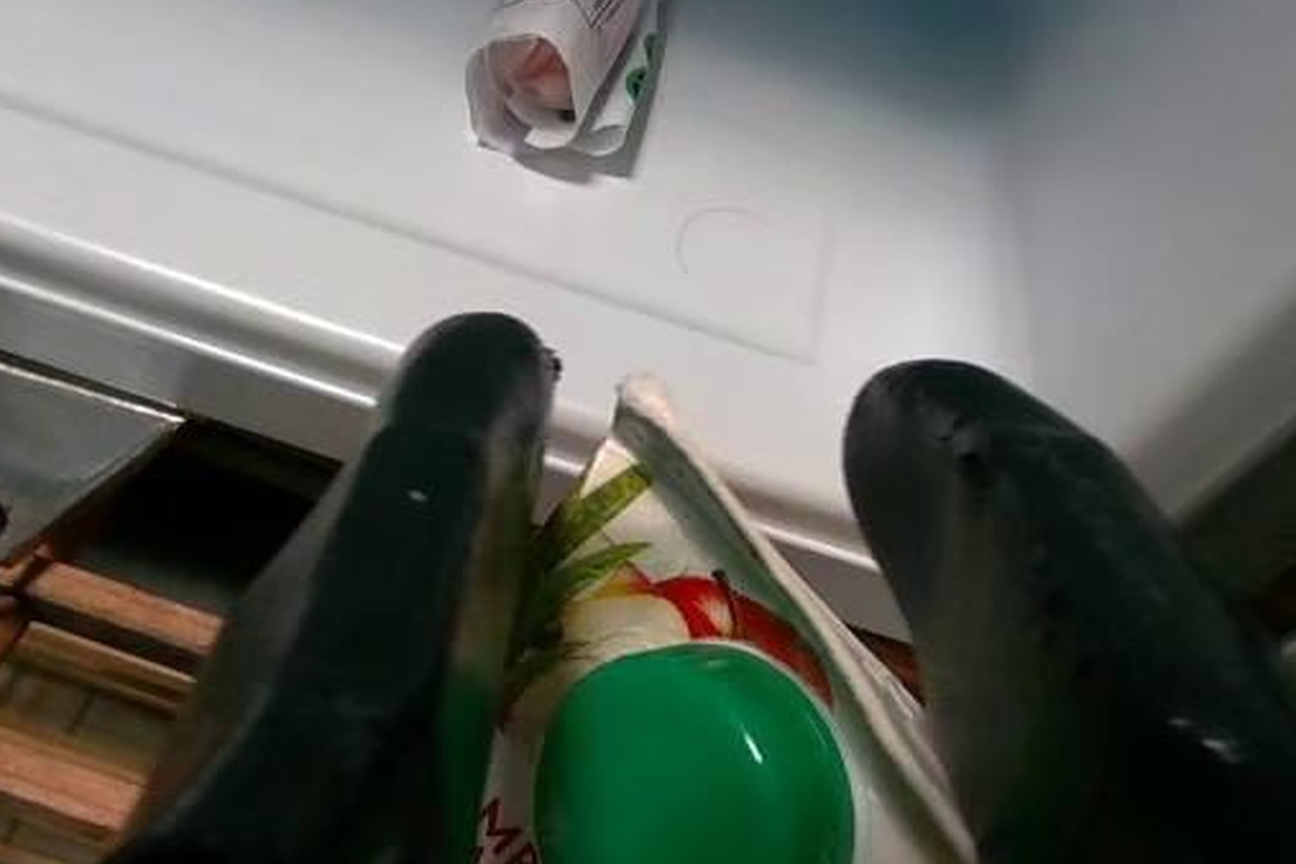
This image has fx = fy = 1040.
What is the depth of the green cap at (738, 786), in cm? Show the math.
True size ≈ 2.7 cm
Edges: (538, 786), (849, 786)
Apparent size = 849 − 538 = 311 px
Depth = focal length × true size ÷ apparent size = 1040 × 2.7 ÷ 311 = 9.0 cm
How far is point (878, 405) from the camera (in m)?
0.096
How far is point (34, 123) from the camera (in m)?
0.195
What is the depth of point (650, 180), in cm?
21.0
